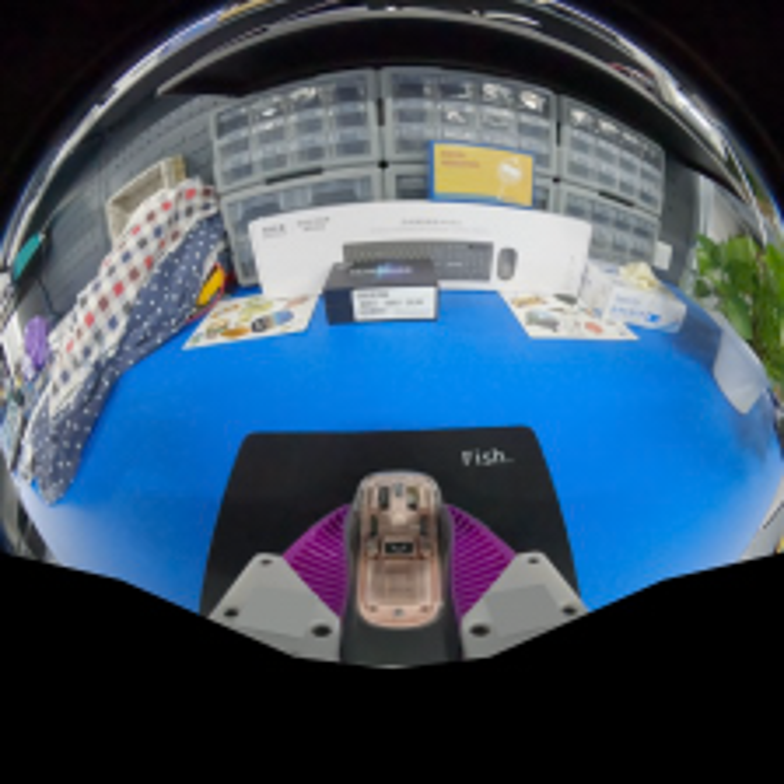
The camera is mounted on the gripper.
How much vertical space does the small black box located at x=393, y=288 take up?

It stands 56mm high.

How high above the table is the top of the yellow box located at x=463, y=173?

It reaches 225mm.

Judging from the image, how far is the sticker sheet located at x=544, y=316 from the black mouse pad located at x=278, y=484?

About 401mm.

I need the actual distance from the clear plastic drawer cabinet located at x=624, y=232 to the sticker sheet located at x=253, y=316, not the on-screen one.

About 709mm apart.

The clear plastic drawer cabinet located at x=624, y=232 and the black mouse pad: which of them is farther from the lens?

The clear plastic drawer cabinet is the more distant one.

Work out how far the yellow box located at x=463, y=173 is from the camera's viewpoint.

Estimated at 332mm.

